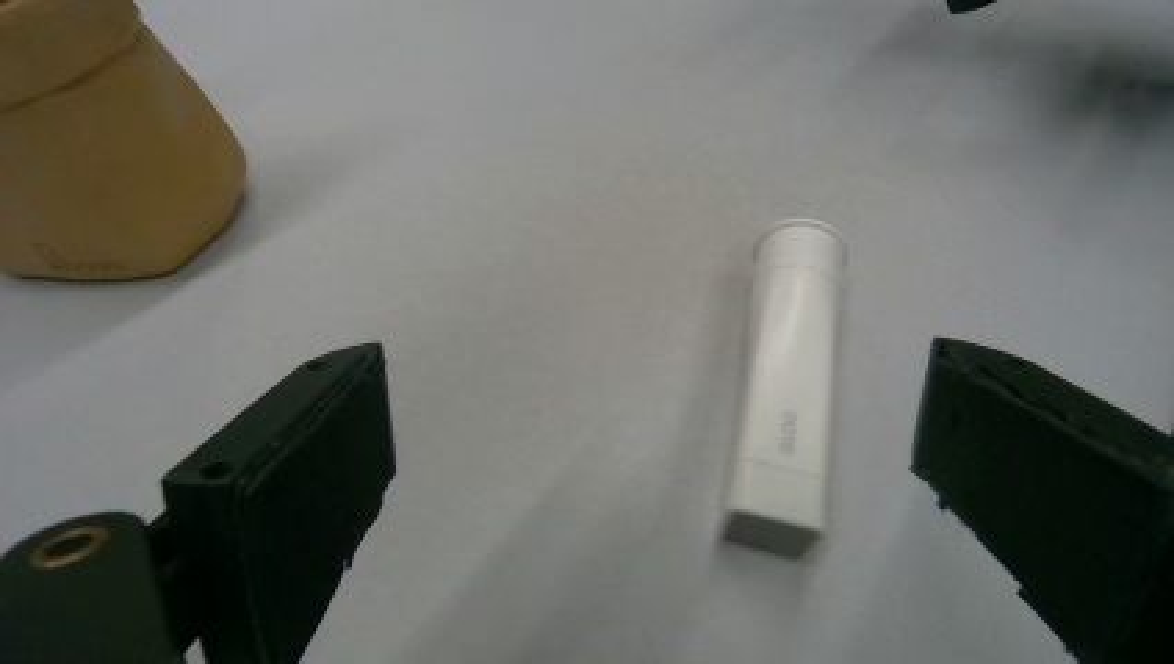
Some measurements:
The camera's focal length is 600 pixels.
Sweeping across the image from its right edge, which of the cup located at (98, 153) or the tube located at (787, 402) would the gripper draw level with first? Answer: the tube
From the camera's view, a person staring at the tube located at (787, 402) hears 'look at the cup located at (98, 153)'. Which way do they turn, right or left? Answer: left
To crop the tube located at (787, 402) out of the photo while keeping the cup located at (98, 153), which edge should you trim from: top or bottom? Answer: bottom
